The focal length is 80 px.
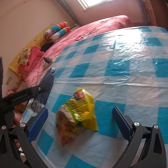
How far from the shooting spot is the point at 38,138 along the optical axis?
0.504 feet

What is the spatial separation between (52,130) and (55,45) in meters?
1.703

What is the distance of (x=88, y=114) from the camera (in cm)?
10.9

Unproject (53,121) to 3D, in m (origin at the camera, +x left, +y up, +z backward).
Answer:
(0.072, -0.090, -0.167)

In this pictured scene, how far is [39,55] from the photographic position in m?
1.528

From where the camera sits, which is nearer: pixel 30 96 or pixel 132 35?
pixel 30 96

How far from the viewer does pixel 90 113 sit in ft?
0.359

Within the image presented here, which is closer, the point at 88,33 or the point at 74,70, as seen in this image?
the point at 74,70

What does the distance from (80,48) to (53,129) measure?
32.8 centimetres

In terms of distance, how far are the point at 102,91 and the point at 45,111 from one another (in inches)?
4.27

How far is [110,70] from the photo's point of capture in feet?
0.566

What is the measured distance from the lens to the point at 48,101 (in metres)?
0.224

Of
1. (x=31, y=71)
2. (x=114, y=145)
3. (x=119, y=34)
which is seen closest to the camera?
(x=114, y=145)

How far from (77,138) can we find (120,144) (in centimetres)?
7.5

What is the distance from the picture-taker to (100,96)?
5.80 inches

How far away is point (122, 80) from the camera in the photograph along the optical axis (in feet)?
0.461

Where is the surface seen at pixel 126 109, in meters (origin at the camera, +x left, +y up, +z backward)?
(-0.067, -0.040, -0.106)
